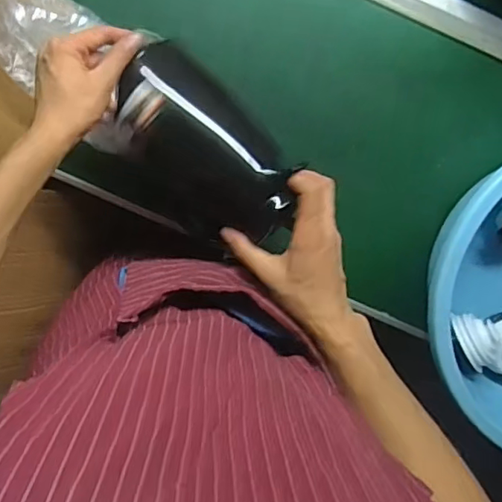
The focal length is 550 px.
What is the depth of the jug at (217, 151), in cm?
56.3
